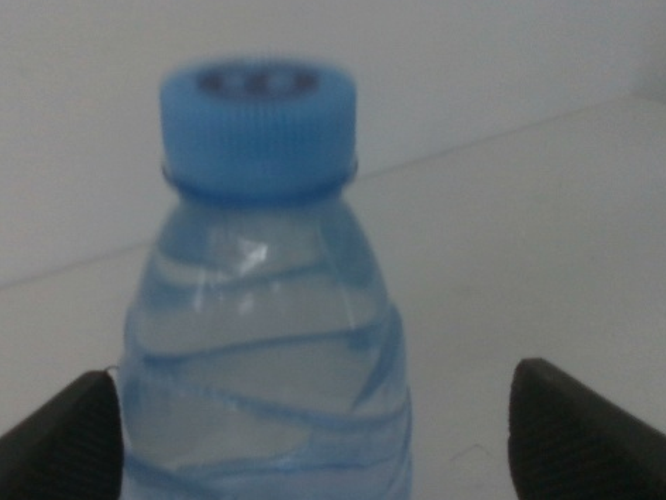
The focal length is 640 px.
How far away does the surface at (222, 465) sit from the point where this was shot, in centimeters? approximately 24.7 cm
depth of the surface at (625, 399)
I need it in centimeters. approximately 27.7 cm
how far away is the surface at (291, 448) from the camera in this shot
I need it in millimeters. approximately 255 mm
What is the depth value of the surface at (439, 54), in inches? approximately 17.7 in
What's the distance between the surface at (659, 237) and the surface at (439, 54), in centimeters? approximately 18.4 cm
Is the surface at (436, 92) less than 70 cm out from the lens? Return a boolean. true
